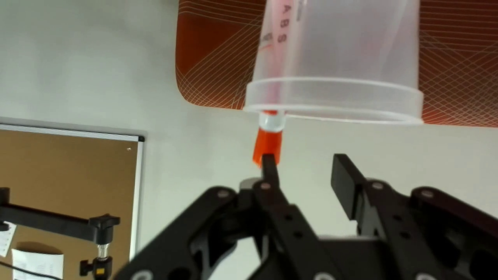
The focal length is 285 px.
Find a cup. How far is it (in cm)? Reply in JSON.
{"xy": [350, 58], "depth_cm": 11.2}
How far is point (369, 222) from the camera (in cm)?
11.4
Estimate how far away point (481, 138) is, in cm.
95.4
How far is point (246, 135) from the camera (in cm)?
102.8
